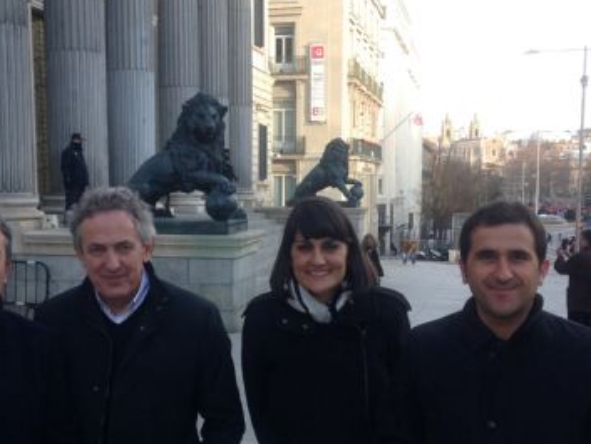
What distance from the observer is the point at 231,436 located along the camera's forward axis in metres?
2.80

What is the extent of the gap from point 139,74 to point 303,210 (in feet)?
55.3

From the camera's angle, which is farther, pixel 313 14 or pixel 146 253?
pixel 313 14

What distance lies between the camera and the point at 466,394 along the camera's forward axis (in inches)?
98.1

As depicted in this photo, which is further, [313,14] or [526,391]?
[313,14]

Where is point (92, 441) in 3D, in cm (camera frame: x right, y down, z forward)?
(-63, 68, 258)

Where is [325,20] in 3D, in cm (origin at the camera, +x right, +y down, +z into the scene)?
(169, -1142, 4889)

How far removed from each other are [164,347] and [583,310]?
32.1 ft

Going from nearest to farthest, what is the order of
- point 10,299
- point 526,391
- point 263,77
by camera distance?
point 526,391, point 10,299, point 263,77

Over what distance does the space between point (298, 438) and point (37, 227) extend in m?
12.7

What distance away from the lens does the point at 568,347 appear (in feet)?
8.18

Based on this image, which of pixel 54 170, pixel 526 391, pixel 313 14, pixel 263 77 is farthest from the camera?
pixel 313 14

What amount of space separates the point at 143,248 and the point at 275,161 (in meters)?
47.6

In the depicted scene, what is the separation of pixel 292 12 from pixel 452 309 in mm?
35023

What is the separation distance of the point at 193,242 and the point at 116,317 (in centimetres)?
988

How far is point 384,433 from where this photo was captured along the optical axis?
2612 millimetres

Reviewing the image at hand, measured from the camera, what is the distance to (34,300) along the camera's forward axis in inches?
510

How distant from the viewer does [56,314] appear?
2725mm

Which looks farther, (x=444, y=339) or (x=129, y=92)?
(x=129, y=92)

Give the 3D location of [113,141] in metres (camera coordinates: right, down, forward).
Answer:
(-4.20, -1.85, 19.45)

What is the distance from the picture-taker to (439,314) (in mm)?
16039

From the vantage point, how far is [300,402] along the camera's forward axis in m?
2.81

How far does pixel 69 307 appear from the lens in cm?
273
